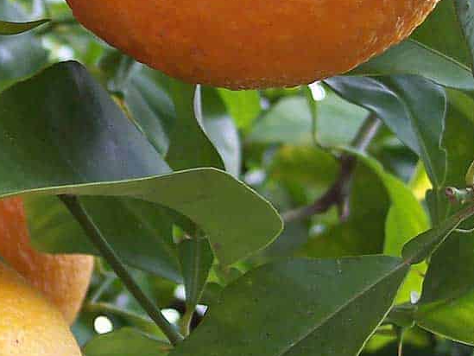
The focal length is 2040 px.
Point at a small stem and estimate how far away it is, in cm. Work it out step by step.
Location: (121, 270)
Edge pixels: (64, 193), (179, 343)
Size in the image = sqrt((179 - 64)^2 + (343 - 193)^2) = 189 px
True size ≈ 3.7 cm
Depth = focal length * true size / size in the image = 2040 * 3.7 / 189 = 39.9 cm
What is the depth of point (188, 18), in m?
0.34
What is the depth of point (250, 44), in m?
0.34
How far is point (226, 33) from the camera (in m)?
0.34
